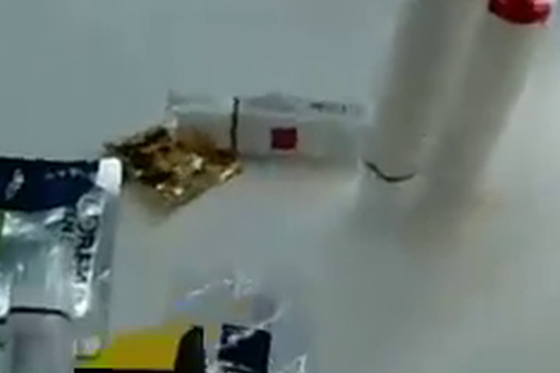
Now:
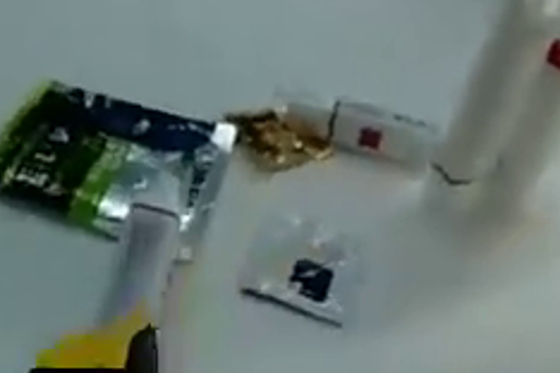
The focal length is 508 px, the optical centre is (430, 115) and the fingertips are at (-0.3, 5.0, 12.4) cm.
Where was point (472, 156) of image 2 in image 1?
[412, 143]
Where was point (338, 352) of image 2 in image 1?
out of view
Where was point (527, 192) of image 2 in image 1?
[481, 169]
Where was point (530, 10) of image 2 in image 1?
out of view
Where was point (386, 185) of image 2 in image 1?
[310, 194]
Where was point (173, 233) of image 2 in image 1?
[62, 332]
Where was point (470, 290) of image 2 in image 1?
[436, 309]
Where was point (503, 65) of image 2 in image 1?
[436, 23]
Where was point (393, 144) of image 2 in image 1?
[312, 141]
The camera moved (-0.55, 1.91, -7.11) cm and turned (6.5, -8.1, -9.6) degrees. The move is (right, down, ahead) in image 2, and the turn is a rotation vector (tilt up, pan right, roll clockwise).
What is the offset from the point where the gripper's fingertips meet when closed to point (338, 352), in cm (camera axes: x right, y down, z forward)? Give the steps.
Same point in image 1: out of view, so can't triangulate
Depth ~ 22.9 cm
Right of the camera ~ -4.5 cm
Down from the camera ~ 11.8 cm
From the fingertips = (right, down, depth) - fingertips = (-4.5, 11.8, 22.9) - (-0.3, 5.0, 12.4) = (-4.2, 6.8, 10.5) cm
Between the fingers? no
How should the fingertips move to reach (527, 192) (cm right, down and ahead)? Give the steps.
Same point in image 1: (481, 169)
Lens distortion: small
Without the rotation = (481, 169) rotated by (-6.5, 8.1, 9.6) degrees = (541, 244)
Disparity in y = 244 - 192 = 52 px
Pixels from centre = 244 - 115 = 129 px
Depth = (focal length * move down - pixels from centre * move ahead) / disparity = (508 * 1.91 - 129 * (-7.11)) / 52 = (970.28 - (-917.19)) / 52 = 1887.47 / 52 = 36.3 cm
Right of the camera ~ 7.1 cm
Down from the camera ~ 5.6 cm
From the fingertips = (right, down, depth) - fingertips = (7.1, 5.6, 36.3) - (-0.3, 5.0, 12.4) = (7.4, 0.6, 23.9) cm
Between the fingers? no
